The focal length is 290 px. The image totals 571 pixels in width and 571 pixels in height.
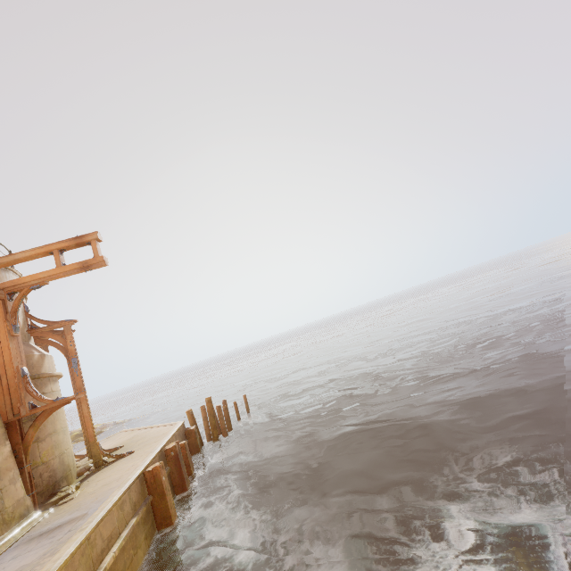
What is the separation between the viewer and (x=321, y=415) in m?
14.5

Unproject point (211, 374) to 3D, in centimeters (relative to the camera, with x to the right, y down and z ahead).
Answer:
(-2063, 2458, 7906)

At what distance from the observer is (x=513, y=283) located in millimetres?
43438

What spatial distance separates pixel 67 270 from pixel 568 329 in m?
21.5

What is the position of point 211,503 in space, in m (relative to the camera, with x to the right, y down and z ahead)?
(-2.51, 7.35, 9.62)

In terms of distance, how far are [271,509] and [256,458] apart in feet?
13.5

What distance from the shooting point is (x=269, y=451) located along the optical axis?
1221cm

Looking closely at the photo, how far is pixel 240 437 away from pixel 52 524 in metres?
10.3

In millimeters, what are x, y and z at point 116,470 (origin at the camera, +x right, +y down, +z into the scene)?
(-4913, 5380, 8297)

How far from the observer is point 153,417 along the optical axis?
3403 centimetres

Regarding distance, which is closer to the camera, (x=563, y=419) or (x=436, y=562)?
(x=436, y=562)

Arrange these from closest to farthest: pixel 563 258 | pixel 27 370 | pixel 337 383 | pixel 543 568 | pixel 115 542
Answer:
pixel 543 568 → pixel 115 542 → pixel 27 370 → pixel 337 383 → pixel 563 258

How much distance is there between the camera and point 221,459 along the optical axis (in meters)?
12.8

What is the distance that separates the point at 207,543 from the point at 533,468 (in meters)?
8.17

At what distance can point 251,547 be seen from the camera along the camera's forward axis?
6914mm

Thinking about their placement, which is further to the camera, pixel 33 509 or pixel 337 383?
pixel 337 383

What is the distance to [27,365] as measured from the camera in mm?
8164

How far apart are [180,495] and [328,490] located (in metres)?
4.66

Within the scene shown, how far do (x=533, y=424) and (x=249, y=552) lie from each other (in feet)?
26.7

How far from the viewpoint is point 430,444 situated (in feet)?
28.2

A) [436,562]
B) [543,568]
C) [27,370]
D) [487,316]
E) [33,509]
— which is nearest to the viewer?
[543,568]

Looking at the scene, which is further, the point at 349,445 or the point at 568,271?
the point at 568,271

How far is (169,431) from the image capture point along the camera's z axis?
11.0m
